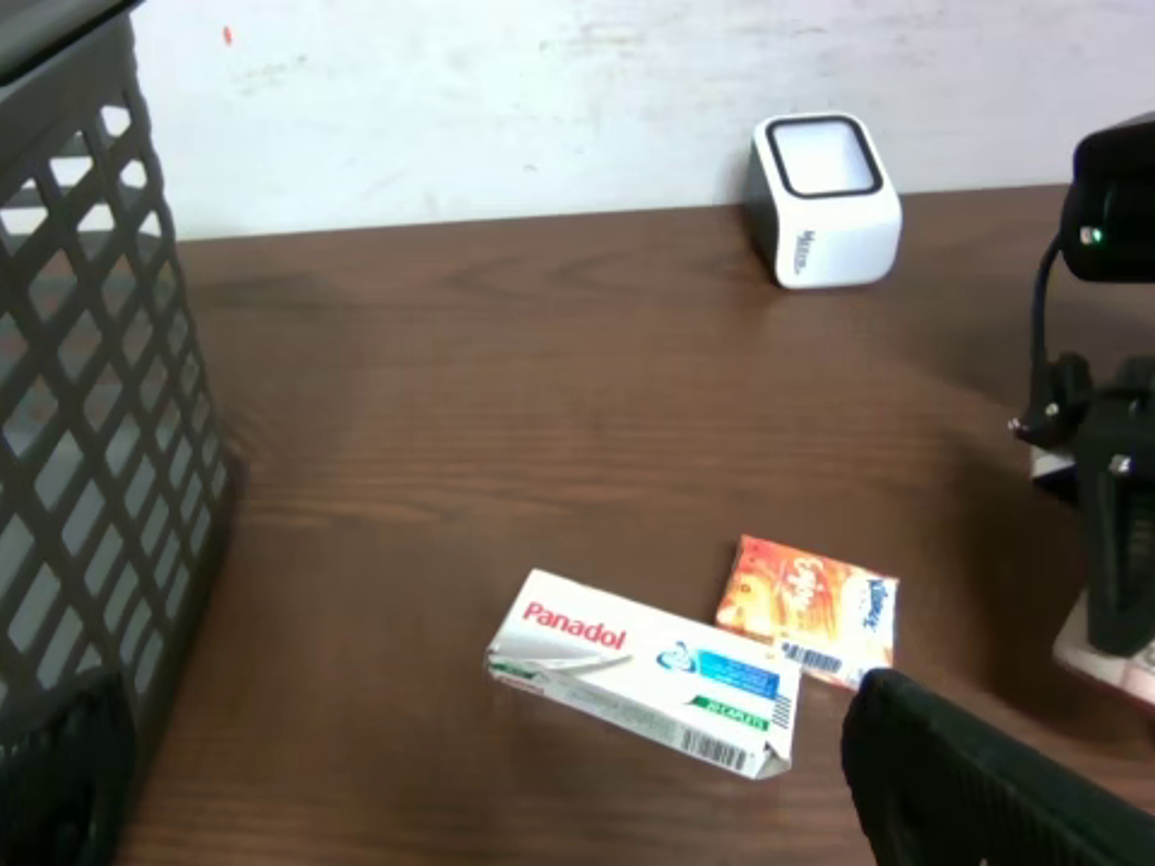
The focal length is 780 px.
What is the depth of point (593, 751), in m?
0.34
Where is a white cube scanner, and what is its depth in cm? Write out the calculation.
Position in the image: (821, 200)
Endpoints: (814, 113), (828, 286)
Apparent size = √((828 - 814)² + (286 - 113)²) = 174 px
Real size ≈ 13.1 cm
Depth = focal length × real size / apparent size = 780 × 13.1 / 174 = 58.7 cm
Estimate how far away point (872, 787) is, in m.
0.09
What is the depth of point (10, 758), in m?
0.07
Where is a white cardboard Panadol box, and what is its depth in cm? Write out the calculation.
Position in the image: (670, 677)
Endpoints: (509, 615), (791, 726)
Apparent size = √((791 - 509)² + (726 - 615)²) = 303 px
Real size ≈ 12.5 cm
Depth = focal length × real size / apparent size = 780 × 12.5 / 303 = 32.2 cm
